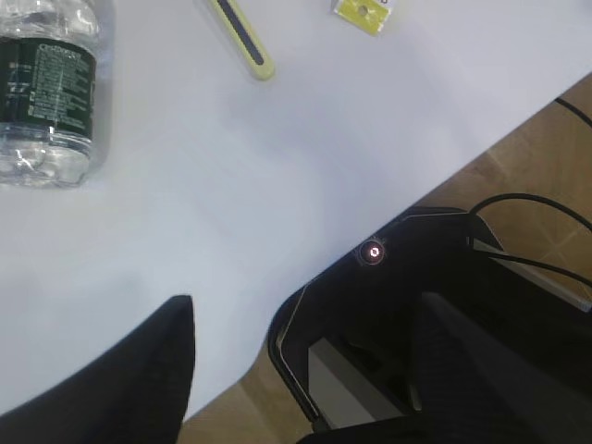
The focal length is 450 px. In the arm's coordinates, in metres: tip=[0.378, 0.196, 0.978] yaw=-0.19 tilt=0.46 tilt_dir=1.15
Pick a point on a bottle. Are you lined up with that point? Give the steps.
Bottle: at (48, 36)
Going straight down, the gripper lands at: (267, 274)
Error right in the image ≈ -0.133 m
Error up in the image ≈ 0.141 m
Image right, in the arm's axes = (cos(yaw), sin(yaw)) = (cos(-0.19), sin(-0.19)) = (0.982, -0.189)
Image up, in the arm's axes = (-sin(yaw), cos(yaw)) = (0.189, 0.982)
Move = error right × image right + error up × image up = -0.133 × (0.982, -0.189) + 0.141 × (0.189, 0.982) = (-0.104, 0.164) m
Goal = tip + move = (0.378, 0.196) + (-0.104, 0.164) = (0.274, 0.360) m
Distance to move = √((-0.104)² + 0.164²) = 0.194 m
Lined up (within 0.02 m)? 0.194 ≥ 0.02, so no
